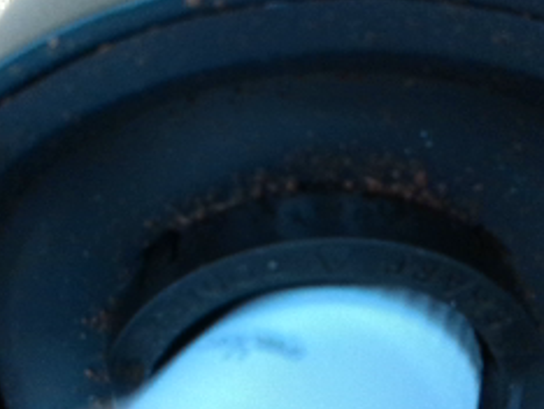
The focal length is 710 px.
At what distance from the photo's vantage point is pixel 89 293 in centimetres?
9.4

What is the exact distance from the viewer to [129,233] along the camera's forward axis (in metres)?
0.088

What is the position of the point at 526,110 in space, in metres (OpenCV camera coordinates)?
(0.027, -0.010, 0.077)

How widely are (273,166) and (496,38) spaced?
2.9 centimetres

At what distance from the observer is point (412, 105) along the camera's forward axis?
7.8 cm

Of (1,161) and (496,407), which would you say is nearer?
(1,161)

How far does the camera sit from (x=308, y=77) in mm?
75

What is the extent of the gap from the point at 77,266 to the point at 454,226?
0.156 ft

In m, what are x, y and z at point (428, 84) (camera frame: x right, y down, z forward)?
(0.017, -0.013, 0.076)

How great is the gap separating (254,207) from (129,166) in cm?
1.5

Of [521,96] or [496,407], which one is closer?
[521,96]

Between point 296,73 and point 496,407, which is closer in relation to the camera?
point 296,73

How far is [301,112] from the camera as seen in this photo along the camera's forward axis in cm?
7.8

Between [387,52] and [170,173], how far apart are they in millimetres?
30

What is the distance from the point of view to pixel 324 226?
0.081 meters

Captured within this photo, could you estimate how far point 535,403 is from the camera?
108mm

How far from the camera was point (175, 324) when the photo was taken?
86mm

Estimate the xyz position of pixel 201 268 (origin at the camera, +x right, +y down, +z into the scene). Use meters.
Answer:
(-0.008, 0.007, 0.081)

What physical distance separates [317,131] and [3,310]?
0.049 m

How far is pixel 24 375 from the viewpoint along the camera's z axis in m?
0.103

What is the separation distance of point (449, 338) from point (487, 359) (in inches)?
0.40
